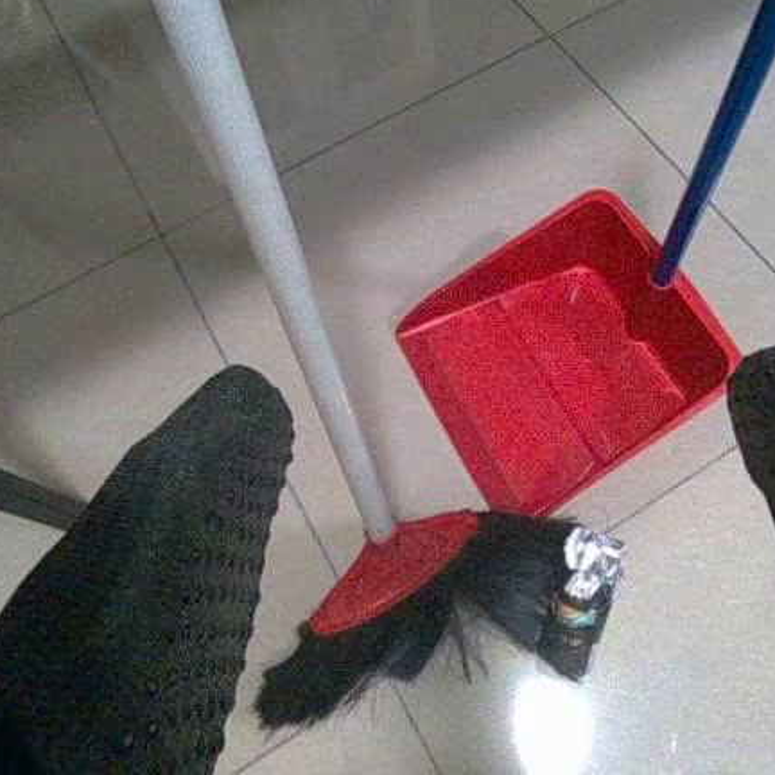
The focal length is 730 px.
The span of the small foil wrapper at <594, 555> from edge to edge is 5.2 cm.
